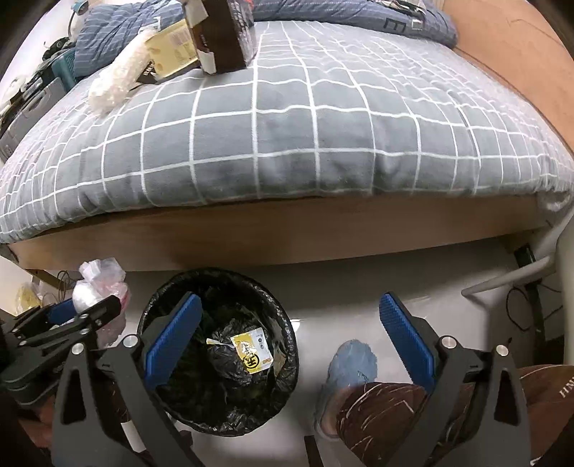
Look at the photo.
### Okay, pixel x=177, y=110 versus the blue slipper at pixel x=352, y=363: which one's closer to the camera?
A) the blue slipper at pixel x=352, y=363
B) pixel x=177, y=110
B

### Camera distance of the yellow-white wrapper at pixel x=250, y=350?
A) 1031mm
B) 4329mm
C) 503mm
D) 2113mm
C

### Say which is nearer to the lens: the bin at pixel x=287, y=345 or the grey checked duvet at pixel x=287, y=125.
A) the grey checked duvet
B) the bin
A

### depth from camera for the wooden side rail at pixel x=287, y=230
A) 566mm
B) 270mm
B

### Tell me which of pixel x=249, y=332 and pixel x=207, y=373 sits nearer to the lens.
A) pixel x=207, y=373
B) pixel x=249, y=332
A

